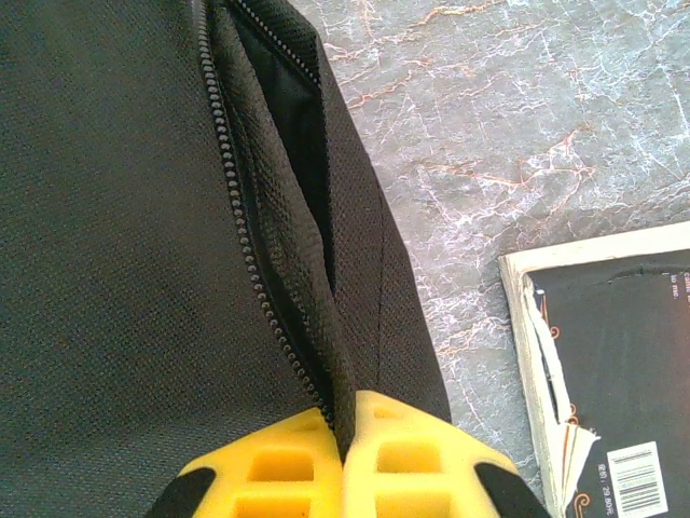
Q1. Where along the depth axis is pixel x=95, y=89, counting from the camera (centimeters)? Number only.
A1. 15

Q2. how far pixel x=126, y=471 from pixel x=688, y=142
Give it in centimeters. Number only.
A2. 29

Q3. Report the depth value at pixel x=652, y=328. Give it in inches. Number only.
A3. 7

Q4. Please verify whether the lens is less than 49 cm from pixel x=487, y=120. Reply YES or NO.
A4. YES

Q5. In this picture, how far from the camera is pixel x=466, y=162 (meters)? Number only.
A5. 0.20

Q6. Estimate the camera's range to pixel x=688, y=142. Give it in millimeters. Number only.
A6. 209

